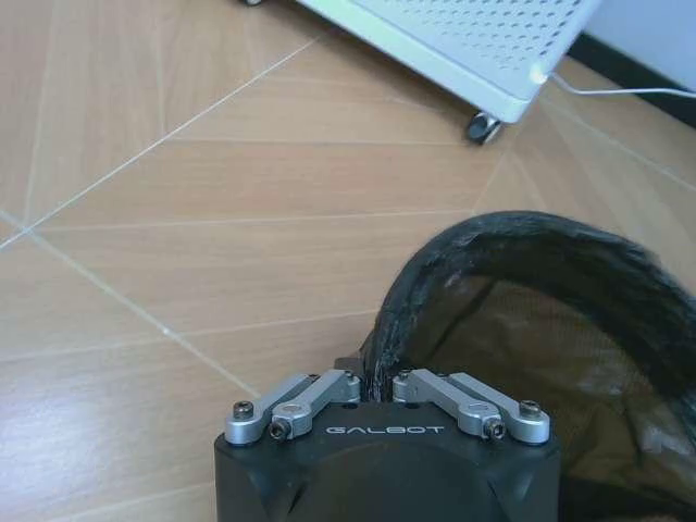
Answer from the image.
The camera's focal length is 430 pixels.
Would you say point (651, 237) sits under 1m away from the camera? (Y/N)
Y
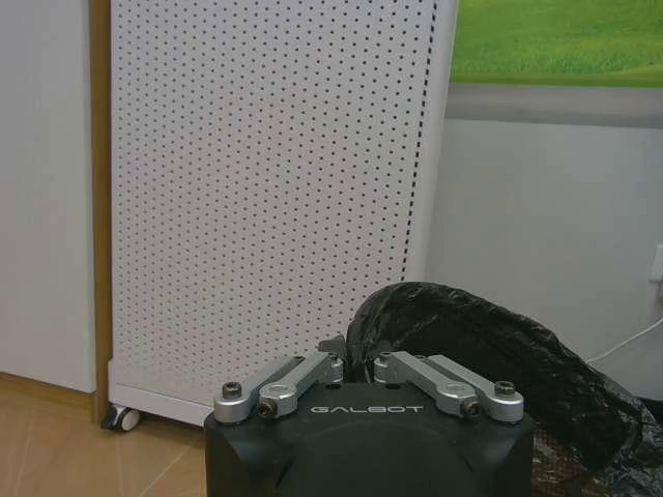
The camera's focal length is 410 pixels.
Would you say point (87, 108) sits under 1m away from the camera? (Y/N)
Y
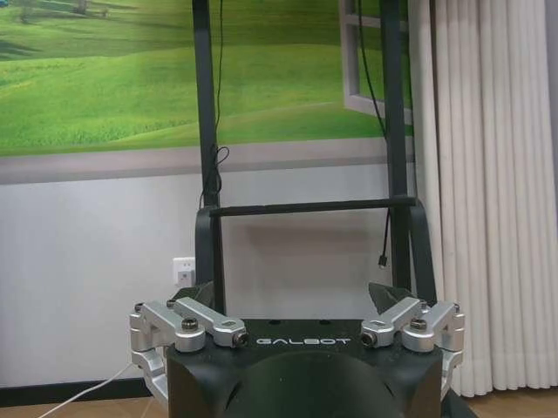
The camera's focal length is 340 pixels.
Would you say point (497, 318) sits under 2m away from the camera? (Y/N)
Y
